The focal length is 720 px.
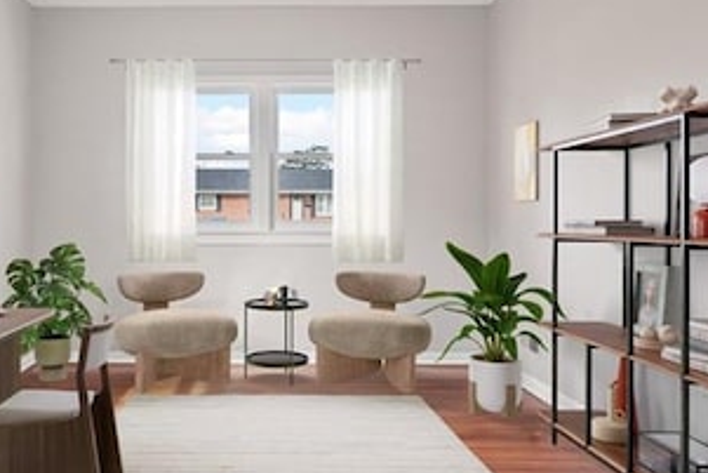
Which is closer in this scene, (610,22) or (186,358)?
(610,22)

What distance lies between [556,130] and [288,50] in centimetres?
211

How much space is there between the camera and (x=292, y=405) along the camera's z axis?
424cm

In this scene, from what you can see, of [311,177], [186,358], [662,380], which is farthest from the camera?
[311,177]

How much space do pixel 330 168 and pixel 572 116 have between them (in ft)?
6.68

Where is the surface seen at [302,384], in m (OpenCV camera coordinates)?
(-0.36, 0.97, 4.77)

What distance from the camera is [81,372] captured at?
233cm

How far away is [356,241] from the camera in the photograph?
5.43 metres

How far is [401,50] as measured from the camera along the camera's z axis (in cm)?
553

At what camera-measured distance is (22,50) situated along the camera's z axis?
4991 mm

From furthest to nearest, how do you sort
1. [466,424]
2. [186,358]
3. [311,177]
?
[311,177] → [186,358] → [466,424]

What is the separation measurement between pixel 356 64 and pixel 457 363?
2342 mm

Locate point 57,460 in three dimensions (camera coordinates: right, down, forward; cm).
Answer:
(-108, 81, 252)

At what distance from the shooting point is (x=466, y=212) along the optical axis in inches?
222

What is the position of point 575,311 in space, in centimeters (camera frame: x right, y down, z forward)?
(119, 41, 421)

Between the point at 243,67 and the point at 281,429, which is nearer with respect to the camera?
the point at 281,429

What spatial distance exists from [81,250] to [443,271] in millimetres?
2746

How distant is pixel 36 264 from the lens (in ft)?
16.9

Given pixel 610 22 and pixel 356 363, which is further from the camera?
pixel 356 363

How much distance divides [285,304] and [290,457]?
155 cm

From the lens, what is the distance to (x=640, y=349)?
9.85 ft

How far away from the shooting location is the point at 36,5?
519 cm

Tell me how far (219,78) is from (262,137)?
558mm
